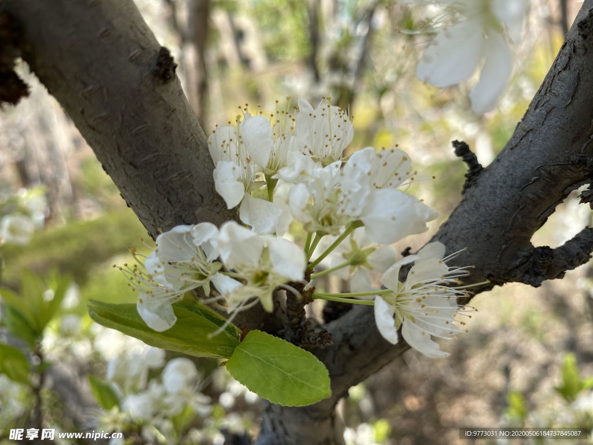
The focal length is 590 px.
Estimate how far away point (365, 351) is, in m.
0.10
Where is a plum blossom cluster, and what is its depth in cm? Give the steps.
Location: (329, 220)
Edge pixels: (135, 253), (467, 272)
Apparent size = √((467 − 135)² + (272 − 253)²) = 333 px
Physical size ≈ 4.7 cm
Depth = focal length × physical size / apparent size = 590 × 4.7 / 333 = 8.3 cm
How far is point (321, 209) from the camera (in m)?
0.08
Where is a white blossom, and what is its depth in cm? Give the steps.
Location: (356, 196)
Edge pixels: (279, 177), (436, 214)
Apparent size = √((436 − 279)² + (214 − 177)²) = 161 px
Physical size ≈ 2.2 cm
Depth = focal length × physical size / apparent size = 590 × 2.2 / 161 = 8.1 cm
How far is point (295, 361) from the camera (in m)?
0.08
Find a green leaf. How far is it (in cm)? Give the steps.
Location: (172, 337)
Edge pixels: (88, 311), (235, 346)
Apparent size = √((235 − 88)² + (346 − 311)²) = 151 px
Physical size ≈ 2.1 cm
Depth = focal length × physical size / apparent size = 590 × 2.1 / 151 = 8.2 cm
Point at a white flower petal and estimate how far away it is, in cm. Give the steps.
Location: (492, 74)
Edge pixels: (480, 113), (502, 36)
Apparent size = √((502 − 480)² + (113 − 36)²) = 80 px
Physical size ≈ 1.1 cm
Depth = focal length × physical size / apparent size = 590 × 1.1 / 80 = 8.1 cm
